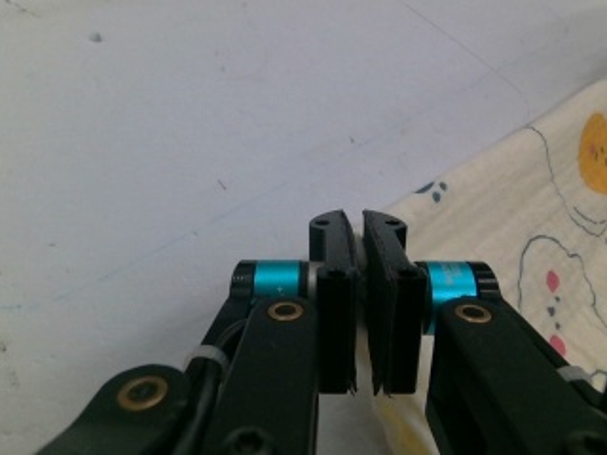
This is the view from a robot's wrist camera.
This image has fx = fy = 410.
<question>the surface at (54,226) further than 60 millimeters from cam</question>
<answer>Yes</answer>
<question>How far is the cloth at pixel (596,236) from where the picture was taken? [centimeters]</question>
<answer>About 18.3 centimeters</answer>
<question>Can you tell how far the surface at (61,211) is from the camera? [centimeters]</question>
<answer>About 14.0 centimeters</answer>
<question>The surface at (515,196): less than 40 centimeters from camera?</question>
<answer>Yes</answer>
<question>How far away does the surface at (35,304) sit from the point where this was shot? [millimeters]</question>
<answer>About 121 millimeters</answer>
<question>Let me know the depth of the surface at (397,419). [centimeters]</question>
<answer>About 9.5 centimeters</answer>
